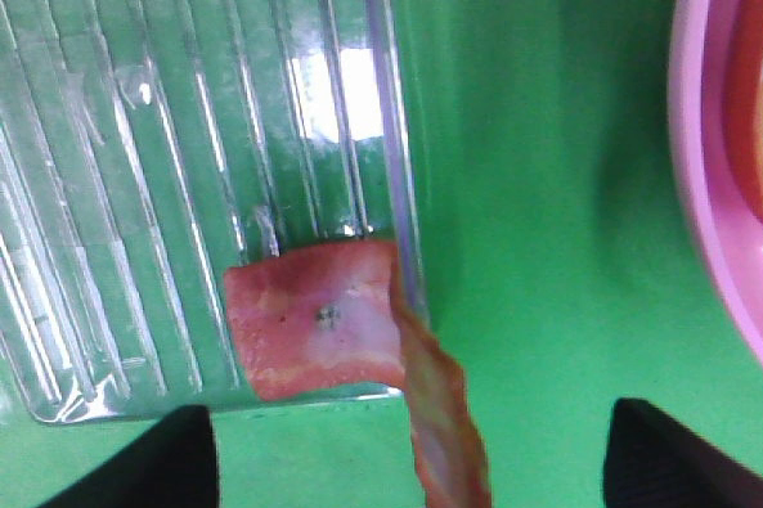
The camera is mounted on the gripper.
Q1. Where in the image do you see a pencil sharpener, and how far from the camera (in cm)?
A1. I don't see any pencil sharpener in this image.

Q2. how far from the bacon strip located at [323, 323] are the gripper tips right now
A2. That's about 6.0 cm.

